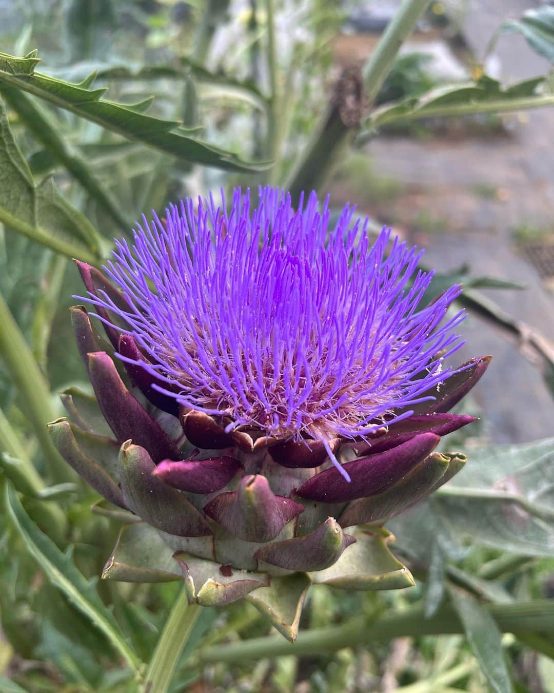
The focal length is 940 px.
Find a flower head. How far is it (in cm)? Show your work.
Location: (264, 399)
Edge pixels: (253, 603), (274, 191)
Span in pixels = √((274 - 253)² + (603 - 191)²) = 413 px
Actual span ≈ 11.9 cm
Depth = focal length · actual span / span in pixels = 940 · 11.9 / 413 = 27.1 cm
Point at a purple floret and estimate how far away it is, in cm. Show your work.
Location: (282, 317)
Edge pixels: (105, 267), (451, 370)
Span in pixels = √((451 - 105)² + (370 - 267)²) = 361 px
Actual span ≈ 10.7 cm
Depth = focal length · actual span / span in pixels = 940 · 10.7 / 361 = 27.9 cm
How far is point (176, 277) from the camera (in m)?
0.283
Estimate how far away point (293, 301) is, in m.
0.273
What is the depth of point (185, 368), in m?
0.270
